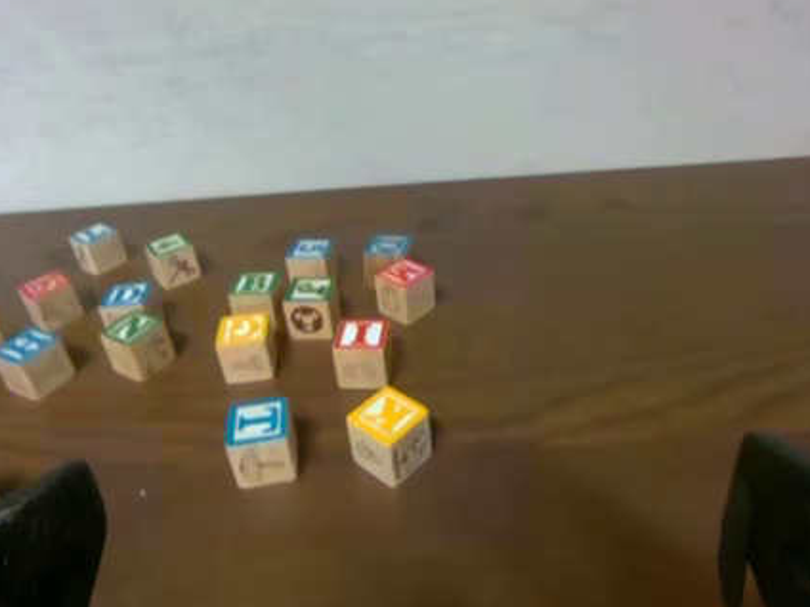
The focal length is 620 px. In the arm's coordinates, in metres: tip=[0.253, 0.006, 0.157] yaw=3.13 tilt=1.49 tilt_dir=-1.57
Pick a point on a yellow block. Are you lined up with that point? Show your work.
Yellow block: at (392, 413)
Spot straight below the gripper: below the picture
Gap right in the picture ~ -0.015 m
Gap up in the picture ~ 0.170 m
Picture right, in the arm's axes = (cos(yaw), sin(yaw)) = (cos(3.13), sin(3.13)) = (-1.000, 0.012)
Picture up, in the arm's axes = (-sin(yaw), cos(yaw)) = (-0.012, -1.000)
Move = gap right * picture right + gap up * picture up = -0.015 * (-1.000, 0.012) + 0.170 * (-0.012, -1.000) = (0.013, -0.170) m
Goal = tip + move = (0.253, 0.006) + (0.013, -0.170) = (0.266, -0.164) m
Length of the move = sqrt(0.013**2 + (-0.170)**2) = 0.170 m
Lined up (within 0.02 m)? 0.170 >= 0.02, so no
